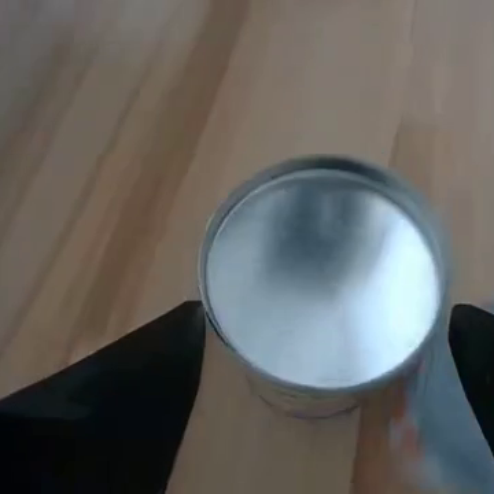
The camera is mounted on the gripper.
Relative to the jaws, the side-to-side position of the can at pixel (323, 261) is 0.3 cm left.
